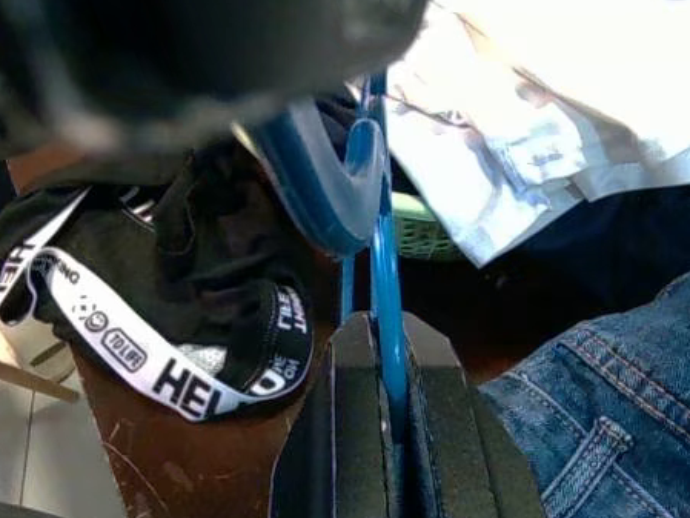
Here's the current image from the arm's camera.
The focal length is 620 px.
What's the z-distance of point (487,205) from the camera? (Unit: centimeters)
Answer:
32.5 cm
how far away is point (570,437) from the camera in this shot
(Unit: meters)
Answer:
0.249 m
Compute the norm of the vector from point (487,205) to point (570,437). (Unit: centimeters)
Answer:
12.6 cm
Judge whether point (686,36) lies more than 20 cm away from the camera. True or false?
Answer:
true
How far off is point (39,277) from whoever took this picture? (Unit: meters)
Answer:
0.412 m
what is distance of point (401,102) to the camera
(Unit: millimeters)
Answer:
347 mm
